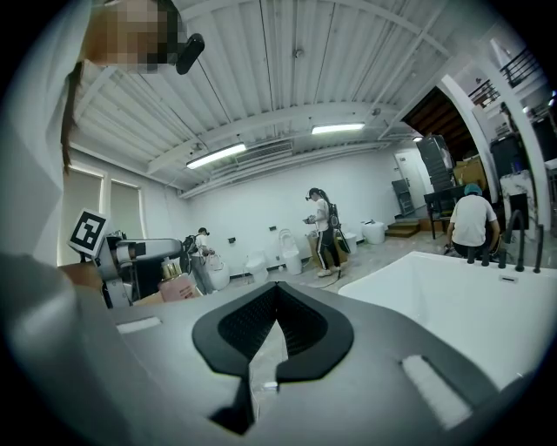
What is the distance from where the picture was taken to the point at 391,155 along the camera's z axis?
129.60 inches

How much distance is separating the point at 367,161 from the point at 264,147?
3.037 metres

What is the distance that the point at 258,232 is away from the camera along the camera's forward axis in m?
3.257

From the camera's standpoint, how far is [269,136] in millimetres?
2422

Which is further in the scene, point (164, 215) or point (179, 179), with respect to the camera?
point (179, 179)

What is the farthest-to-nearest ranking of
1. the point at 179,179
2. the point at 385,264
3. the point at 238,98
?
1. the point at 179,179
2. the point at 385,264
3. the point at 238,98

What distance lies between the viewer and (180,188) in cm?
289.6

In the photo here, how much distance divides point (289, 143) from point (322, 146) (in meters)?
1.312

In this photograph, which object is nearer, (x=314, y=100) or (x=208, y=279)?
(x=314, y=100)

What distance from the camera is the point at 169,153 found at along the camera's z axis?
71.38 inches

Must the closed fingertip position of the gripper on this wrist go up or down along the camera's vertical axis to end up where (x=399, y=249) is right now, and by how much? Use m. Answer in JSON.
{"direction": "down", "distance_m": 0.526}

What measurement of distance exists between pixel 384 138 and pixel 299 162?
2.508 metres

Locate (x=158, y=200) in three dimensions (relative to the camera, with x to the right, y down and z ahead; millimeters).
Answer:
(-2663, -392, 2303)

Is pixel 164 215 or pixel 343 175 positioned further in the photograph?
pixel 343 175

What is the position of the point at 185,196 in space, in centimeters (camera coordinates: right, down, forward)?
(-245.7, -58.1, 302.1)

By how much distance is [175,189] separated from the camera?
114.95 inches

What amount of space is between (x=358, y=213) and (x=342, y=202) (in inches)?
21.15

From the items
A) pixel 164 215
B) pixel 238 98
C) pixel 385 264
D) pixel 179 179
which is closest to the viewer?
pixel 238 98

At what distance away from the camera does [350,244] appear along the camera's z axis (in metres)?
2.596

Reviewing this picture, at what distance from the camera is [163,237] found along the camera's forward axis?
2.196m

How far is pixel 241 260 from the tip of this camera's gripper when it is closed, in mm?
3407

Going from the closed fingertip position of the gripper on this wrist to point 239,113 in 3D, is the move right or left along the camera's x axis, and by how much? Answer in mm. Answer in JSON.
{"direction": "left", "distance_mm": 600}

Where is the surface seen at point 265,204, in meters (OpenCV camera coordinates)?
(-0.360, -0.362, 3.301)

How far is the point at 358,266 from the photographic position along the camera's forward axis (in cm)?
198.4

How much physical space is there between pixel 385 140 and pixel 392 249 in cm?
309.8

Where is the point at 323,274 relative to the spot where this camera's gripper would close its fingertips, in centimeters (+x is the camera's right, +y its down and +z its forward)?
(76.1, 91.0, 198.2)

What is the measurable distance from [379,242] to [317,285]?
6.504 feet
